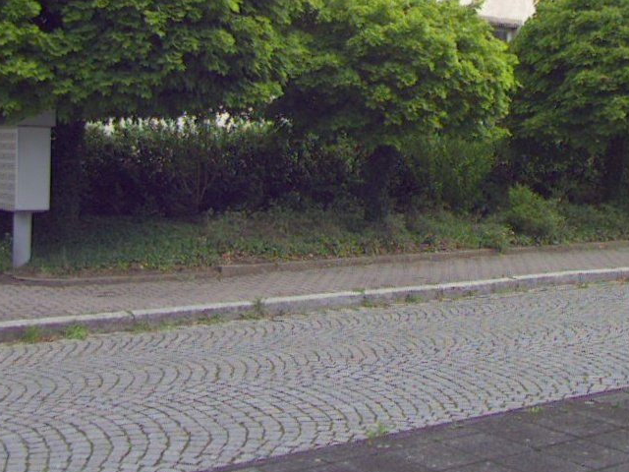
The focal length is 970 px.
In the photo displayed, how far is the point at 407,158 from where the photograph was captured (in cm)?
1750

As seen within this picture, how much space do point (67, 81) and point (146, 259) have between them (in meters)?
2.44

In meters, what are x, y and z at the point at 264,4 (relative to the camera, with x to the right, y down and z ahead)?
(-0.59, -2.58, 11.07)

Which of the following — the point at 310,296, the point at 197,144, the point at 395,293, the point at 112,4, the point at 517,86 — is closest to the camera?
the point at 112,4

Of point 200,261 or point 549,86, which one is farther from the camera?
point 549,86

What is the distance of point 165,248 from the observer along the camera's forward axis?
1175 cm

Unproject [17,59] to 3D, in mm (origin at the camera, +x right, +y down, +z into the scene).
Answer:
(-3050, -1727, 9569)

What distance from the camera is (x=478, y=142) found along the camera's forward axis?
56.3 ft

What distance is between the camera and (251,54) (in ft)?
37.0

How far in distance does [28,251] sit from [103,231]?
1171mm

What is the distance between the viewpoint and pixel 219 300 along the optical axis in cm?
984

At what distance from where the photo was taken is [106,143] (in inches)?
604

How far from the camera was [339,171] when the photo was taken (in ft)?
58.5

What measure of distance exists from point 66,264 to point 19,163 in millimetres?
1229

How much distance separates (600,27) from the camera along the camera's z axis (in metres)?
16.2

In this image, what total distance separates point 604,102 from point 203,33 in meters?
8.16

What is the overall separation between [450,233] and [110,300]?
6.63 m

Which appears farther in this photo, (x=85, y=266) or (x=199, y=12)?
(x=85, y=266)

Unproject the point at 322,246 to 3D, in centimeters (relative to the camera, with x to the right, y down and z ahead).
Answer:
(8, 12, 1291)

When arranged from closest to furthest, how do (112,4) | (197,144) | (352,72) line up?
(112,4) < (352,72) < (197,144)

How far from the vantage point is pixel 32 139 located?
10.8m

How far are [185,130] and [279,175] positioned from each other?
8.50 ft

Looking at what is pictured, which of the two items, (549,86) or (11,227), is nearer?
(11,227)
